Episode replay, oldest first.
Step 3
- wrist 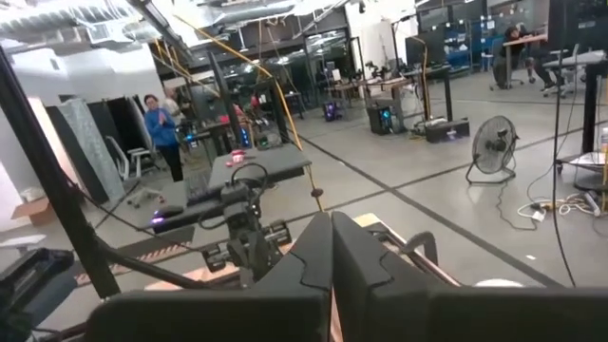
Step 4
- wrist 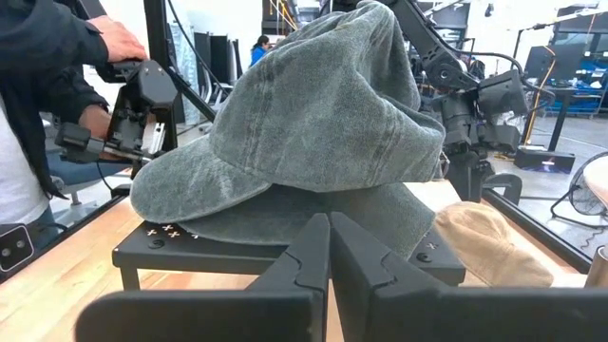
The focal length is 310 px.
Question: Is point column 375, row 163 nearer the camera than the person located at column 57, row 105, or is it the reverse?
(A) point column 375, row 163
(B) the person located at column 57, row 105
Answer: (A) point column 375, row 163

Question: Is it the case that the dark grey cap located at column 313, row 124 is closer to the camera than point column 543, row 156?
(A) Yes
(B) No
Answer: (A) Yes

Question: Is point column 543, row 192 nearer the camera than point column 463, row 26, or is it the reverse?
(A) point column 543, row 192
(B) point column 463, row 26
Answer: (A) point column 543, row 192

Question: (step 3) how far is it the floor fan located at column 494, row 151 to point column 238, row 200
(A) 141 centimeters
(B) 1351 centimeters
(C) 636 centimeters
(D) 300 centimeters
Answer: (D) 300 centimeters

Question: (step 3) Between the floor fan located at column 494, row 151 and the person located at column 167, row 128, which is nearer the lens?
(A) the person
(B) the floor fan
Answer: (B) the floor fan

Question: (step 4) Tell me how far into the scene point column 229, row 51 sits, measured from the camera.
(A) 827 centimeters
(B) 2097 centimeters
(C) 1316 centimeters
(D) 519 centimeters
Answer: (D) 519 centimeters

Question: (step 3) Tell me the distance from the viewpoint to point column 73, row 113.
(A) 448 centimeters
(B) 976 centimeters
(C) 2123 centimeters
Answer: (A) 448 centimeters

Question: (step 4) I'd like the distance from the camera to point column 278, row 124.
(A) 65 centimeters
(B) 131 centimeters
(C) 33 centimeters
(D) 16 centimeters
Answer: (D) 16 centimeters

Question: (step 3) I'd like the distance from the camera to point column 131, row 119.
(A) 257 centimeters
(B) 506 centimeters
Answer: (B) 506 centimeters

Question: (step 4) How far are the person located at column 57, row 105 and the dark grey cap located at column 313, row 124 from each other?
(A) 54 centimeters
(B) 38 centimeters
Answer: (A) 54 centimeters

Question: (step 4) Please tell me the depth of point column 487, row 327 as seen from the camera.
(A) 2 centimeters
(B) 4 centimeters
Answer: (B) 4 centimeters

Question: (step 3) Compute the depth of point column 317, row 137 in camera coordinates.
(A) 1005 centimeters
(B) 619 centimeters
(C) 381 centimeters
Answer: (B) 619 centimeters

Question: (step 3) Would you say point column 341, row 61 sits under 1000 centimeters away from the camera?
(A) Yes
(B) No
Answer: (A) Yes

